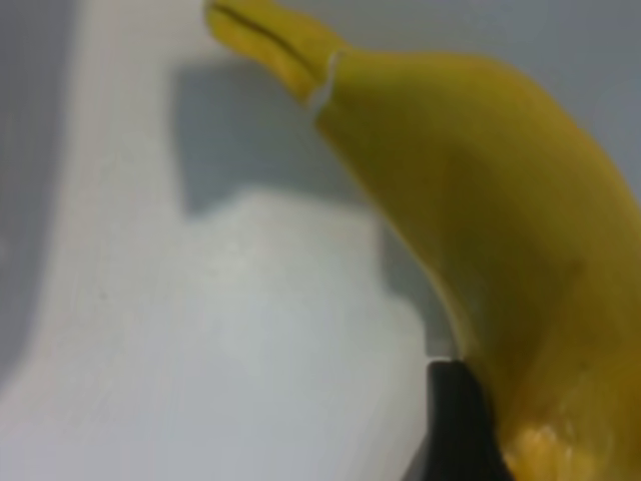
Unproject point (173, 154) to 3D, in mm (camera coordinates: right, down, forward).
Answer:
(-38, -19, 132)

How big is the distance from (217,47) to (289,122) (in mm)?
25

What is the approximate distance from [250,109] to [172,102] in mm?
19

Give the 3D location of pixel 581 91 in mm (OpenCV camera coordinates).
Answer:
(68, -36, 136)

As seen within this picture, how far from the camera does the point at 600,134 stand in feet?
0.460

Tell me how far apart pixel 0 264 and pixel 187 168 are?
0.056 meters

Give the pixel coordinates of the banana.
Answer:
(481, 199)

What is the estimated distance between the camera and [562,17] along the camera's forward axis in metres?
0.131

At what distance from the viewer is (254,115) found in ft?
0.428

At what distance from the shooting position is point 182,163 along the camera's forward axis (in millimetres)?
133

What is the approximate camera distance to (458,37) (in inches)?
5.13

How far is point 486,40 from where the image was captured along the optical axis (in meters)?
0.131

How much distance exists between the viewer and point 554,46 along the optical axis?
5.23 inches

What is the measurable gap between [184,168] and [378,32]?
6.0 centimetres

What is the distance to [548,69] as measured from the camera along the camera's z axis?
13.4cm
